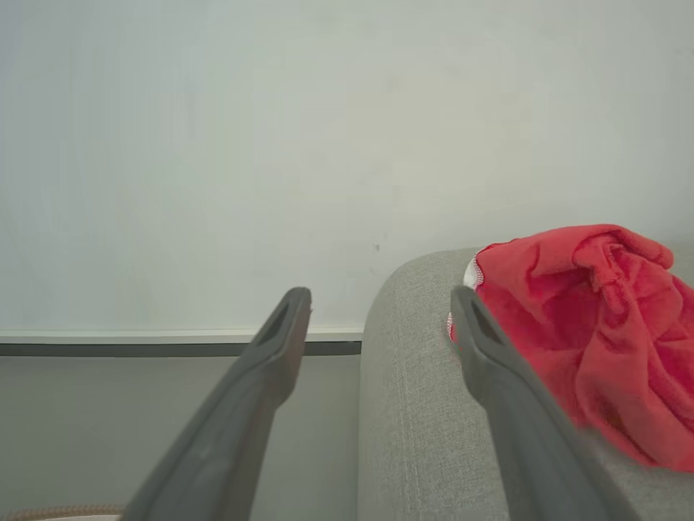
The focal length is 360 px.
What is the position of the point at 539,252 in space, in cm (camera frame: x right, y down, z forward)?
(12.1, -0.5, 20.8)

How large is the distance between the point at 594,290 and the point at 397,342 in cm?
17.6

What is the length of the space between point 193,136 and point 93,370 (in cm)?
52.9

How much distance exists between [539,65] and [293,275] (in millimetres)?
464

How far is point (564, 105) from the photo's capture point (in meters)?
0.43

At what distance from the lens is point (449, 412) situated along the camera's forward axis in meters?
0.23

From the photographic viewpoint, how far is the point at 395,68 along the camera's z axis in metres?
0.44

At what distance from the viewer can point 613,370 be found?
154mm

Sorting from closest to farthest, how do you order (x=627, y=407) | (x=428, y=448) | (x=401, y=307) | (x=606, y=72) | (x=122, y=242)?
(x=627, y=407), (x=428, y=448), (x=401, y=307), (x=606, y=72), (x=122, y=242)

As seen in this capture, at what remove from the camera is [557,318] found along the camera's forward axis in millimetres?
210

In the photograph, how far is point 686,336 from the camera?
0.618ft

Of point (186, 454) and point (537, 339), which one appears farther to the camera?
point (537, 339)

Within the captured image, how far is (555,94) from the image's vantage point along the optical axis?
42.9 centimetres

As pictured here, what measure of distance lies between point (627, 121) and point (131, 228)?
0.74 metres

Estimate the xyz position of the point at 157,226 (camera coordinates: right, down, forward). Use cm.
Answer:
(-29.3, -5.2, 58.7)

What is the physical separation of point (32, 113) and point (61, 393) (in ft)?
1.61

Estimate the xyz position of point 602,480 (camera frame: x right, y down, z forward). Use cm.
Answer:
(4.1, 3.5, 4.8)

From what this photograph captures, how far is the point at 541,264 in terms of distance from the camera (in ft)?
0.67

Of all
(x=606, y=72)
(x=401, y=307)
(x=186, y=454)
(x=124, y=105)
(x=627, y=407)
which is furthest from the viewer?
(x=124, y=105)

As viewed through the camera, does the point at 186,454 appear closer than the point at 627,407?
Yes

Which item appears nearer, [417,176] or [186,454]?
[186,454]

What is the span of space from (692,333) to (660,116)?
1.278 ft

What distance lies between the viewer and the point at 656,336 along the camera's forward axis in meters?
0.17
